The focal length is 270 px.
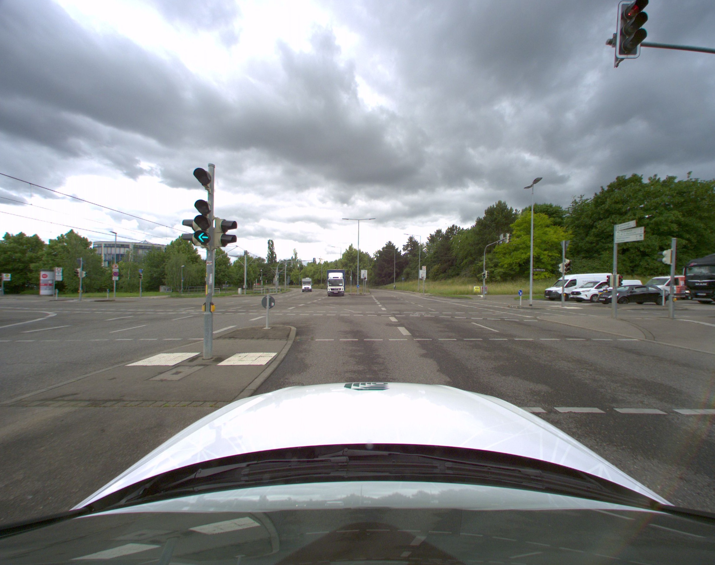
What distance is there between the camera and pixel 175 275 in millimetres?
47603

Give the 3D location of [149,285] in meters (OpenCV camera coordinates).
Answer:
(-42.69, 1.00, 53.67)

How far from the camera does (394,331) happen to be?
8.55 m

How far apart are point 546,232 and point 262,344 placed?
51348 mm

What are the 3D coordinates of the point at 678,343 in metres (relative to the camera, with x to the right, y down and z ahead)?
(7.83, 1.53, 6.63)

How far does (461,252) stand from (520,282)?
52.5 ft

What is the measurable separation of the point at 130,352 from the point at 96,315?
480 inches

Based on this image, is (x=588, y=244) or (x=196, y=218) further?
(x=588, y=244)

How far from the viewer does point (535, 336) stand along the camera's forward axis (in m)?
7.69

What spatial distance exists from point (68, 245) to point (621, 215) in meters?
86.0

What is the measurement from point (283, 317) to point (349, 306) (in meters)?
7.22

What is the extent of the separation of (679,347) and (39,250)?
85.2m

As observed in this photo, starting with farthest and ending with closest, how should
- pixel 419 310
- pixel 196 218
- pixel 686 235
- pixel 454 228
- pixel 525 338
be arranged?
1. pixel 454 228
2. pixel 686 235
3. pixel 419 310
4. pixel 525 338
5. pixel 196 218

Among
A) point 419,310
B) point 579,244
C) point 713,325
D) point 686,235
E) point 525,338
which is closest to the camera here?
point 525,338

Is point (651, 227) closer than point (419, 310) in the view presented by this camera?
No

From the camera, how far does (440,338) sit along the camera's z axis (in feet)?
24.0

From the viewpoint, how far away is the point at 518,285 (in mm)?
41029

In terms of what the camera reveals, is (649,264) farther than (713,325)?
Yes

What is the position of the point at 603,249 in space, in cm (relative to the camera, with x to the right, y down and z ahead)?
(3742, -481, 4150)

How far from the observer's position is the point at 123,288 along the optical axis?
139 ft

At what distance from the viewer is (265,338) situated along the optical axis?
7.50 meters

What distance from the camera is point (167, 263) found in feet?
157

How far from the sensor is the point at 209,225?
522 centimetres
